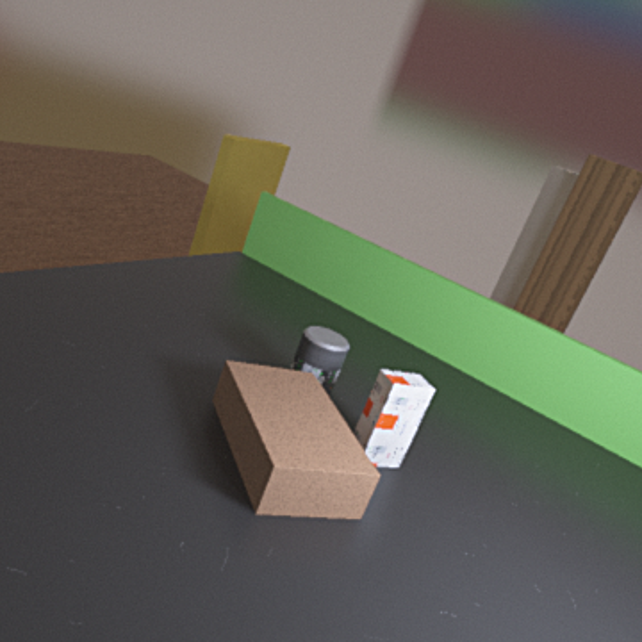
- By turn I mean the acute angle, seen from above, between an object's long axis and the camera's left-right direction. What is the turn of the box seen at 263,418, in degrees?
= 69
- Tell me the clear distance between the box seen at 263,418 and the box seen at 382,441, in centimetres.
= 4.7
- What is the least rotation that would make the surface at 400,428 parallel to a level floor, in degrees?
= 90
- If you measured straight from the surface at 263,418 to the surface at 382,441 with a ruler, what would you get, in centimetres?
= 19.5
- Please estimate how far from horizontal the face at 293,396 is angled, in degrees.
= 0
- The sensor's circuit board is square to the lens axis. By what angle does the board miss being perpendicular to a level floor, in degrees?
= 19
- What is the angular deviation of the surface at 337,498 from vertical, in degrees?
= 0
